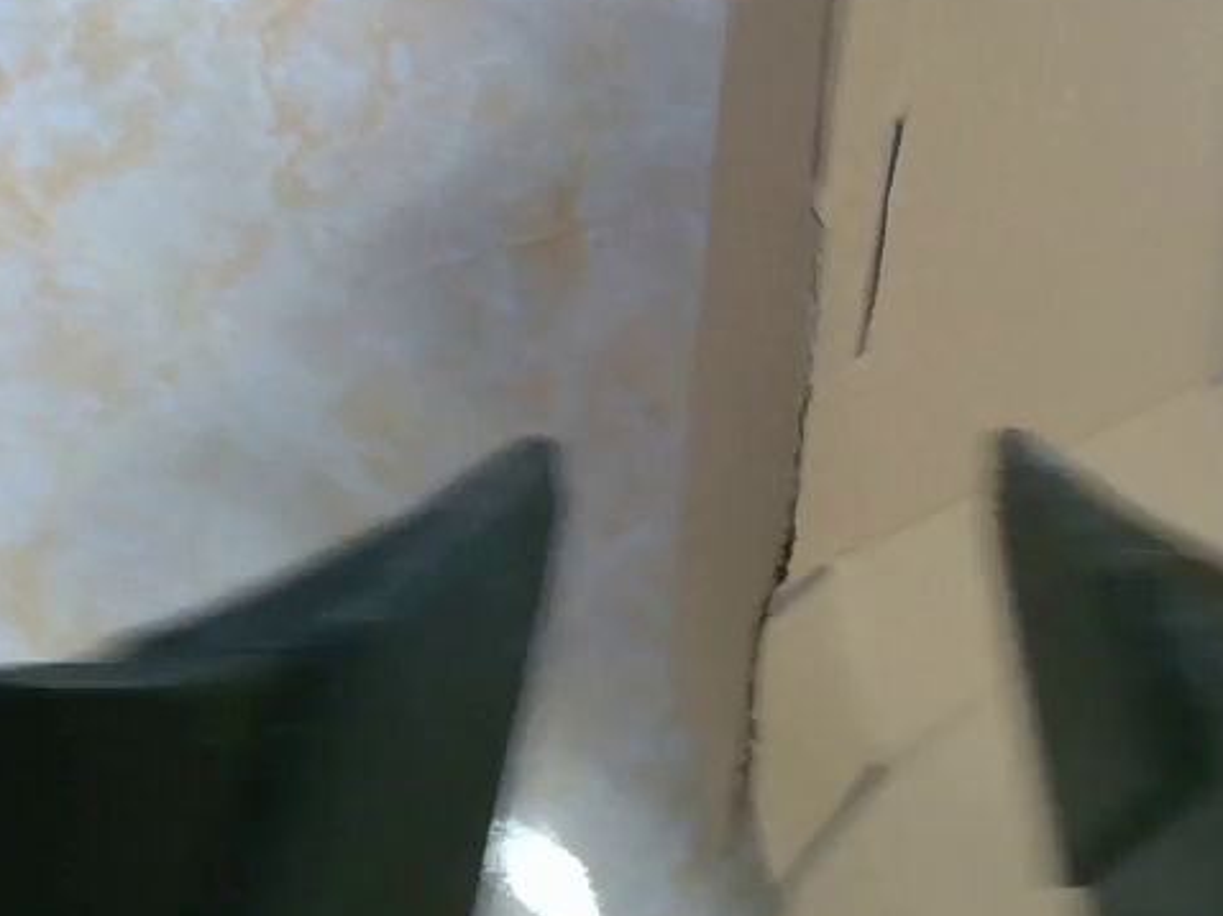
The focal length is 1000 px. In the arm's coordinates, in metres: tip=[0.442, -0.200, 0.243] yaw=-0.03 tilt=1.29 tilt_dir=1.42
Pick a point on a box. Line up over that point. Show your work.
Box: pixel (1055, 67)
Where the gripper would land: (542, 622)
Gap right in the image ≈ 0.102 m
Gap up in the image ≈ 0.133 m
Image right, in the arm's axes = (cos(yaw), sin(yaw)) = (cos(-0.03), sin(-0.03)) = (1.000, -0.030)
Image up, in the arm's axes = (-sin(yaw), cos(yaw)) = (0.030, 1.000)
Move = gap right · image right + gap up · image up = 0.102 · (1.000, -0.030) + 0.133 · (0.030, 1.000) = (0.106, 0.130) m
Goal = tip + move = (0.442, -0.200) + (0.106, 0.130) = (0.548, -0.070) m
Length of the move = √(0.106² + 0.130²) = 0.168 m
Lined up to begin with (within 0.02 m)? 0.168 ≥ 0.02, so no
